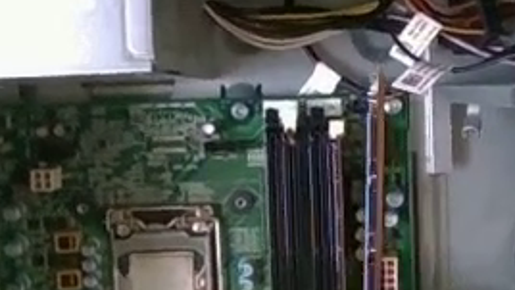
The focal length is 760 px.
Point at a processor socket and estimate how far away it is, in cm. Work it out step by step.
Pixel: (168, 246)
Endpoints: (114, 278), (220, 274)
Size in pixels = sqrt((220 - 114)**2 + (278 - 274)**2) = 106 px
True size ~ 5.0 cm
Depth = focal length * true size / size in pixels = 760 * 5.0 / 106 = 35.8 cm
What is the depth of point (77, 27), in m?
0.215
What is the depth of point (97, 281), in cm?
35.6
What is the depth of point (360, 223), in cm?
35.4
